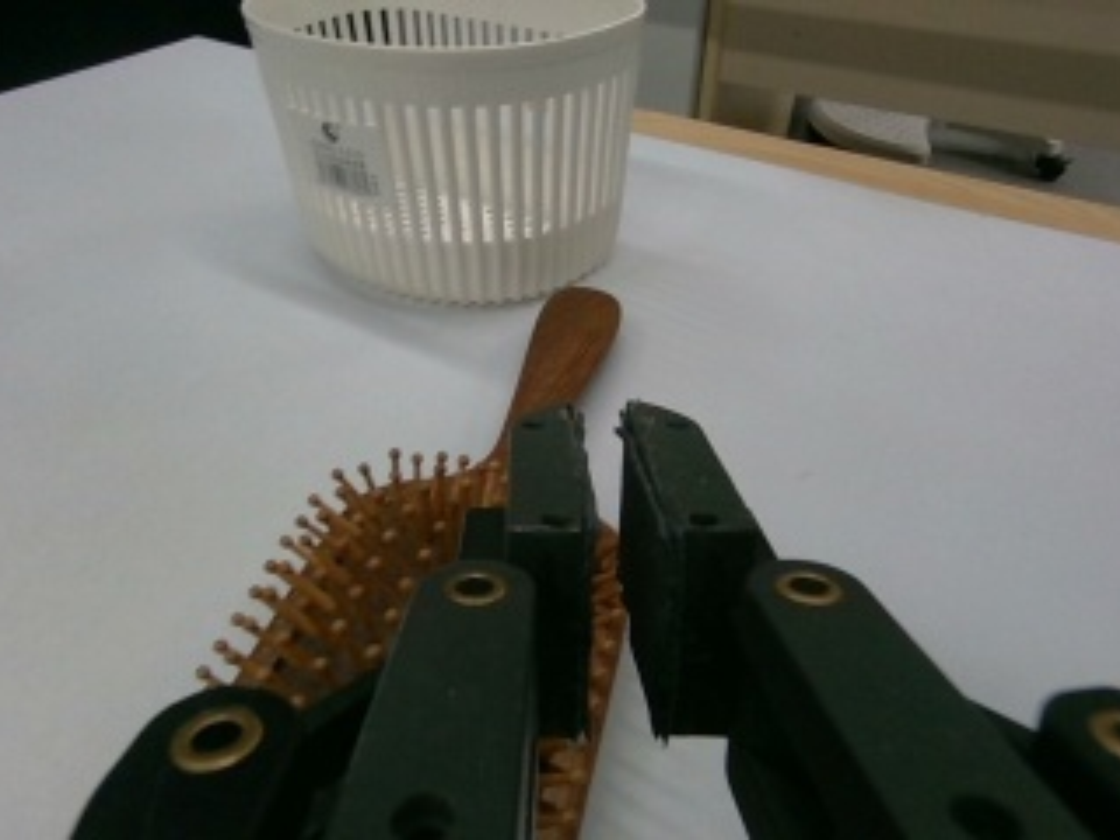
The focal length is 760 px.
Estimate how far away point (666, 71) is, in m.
1.46
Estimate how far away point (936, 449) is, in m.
0.24
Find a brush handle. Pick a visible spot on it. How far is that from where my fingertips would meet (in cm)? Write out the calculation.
Where the fingertips would meet: pixel (594, 463), depth ≈ 11.2 cm
Brush handle: pixel (575, 334), depth ≈ 26.7 cm
Forward = object depth - fingertip depth = 26.7 - 11.2 = 15.5 cm
Right of the fingertips ≈ 0.6 cm
Down from the fingertips ≈ -3.6 cm
Straight-line distance = sqrt(forward^2 + right^2 + down^2) = sqrt(15.5^2 + 0.6^2 + (-3.6)^2) = 15.9 cm
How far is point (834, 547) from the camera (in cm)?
21.5
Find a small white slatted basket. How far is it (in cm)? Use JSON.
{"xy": [449, 99], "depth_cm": 25.2}
